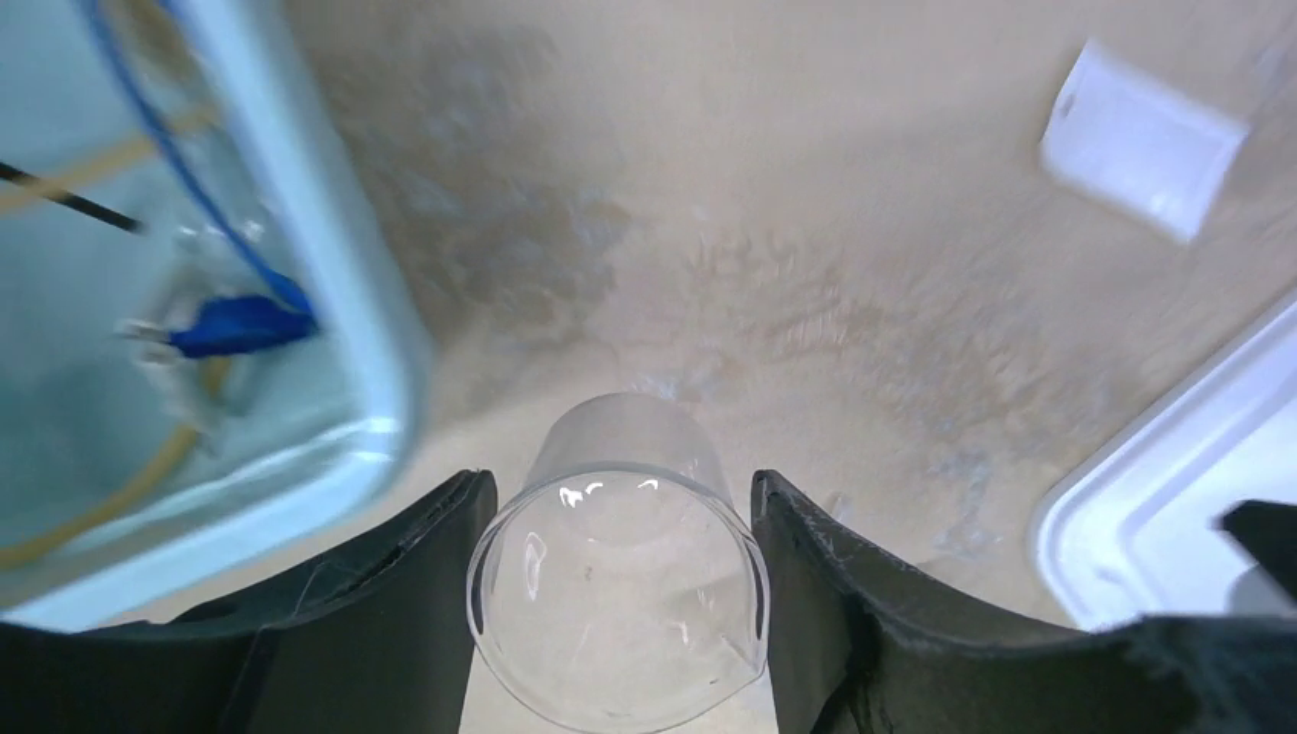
The small white paper at (1137, 146) — how wide is it in reality?
[A] 4.4 inches [B] 2.5 inches
Answer:
B
Tell me the distance between the camera and the small white paper at (1137, 146).
[A] 12.6 inches [B] 21.3 inches
Answer:
A
